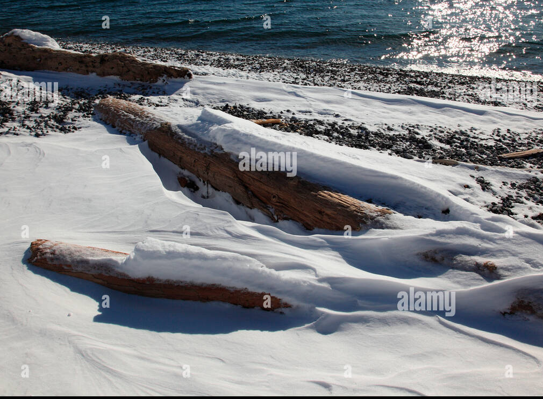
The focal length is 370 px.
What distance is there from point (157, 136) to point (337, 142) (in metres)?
3.35

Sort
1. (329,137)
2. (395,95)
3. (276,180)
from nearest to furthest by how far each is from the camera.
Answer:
(276,180) < (329,137) < (395,95)

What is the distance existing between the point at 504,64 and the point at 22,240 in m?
17.5

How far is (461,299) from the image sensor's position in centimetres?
361

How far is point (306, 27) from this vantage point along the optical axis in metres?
19.3

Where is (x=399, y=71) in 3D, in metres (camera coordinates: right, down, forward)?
(4.68, -4.69, 13.56)

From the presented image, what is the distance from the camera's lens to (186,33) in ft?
60.5

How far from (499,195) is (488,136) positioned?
106 inches

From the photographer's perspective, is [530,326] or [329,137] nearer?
[530,326]

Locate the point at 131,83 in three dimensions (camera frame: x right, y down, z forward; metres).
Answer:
(-3.69, -3.06, 9.73)

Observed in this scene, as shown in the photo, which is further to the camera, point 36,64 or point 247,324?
point 36,64

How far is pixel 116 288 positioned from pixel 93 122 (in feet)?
17.0

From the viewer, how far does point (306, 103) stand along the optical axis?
9001mm

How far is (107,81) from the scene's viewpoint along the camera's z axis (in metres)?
9.73

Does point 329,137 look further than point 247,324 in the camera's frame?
Yes

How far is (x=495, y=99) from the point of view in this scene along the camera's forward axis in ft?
35.9

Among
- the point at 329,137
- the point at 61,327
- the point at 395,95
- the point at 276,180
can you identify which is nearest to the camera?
the point at 61,327

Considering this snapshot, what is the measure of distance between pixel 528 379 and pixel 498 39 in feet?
63.6

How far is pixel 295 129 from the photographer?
24.7 ft

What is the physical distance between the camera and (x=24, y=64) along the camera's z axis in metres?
9.96

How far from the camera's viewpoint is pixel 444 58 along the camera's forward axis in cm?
1589

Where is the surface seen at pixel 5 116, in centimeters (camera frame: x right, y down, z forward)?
(-551, -171, 763)

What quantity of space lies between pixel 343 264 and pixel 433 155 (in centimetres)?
395
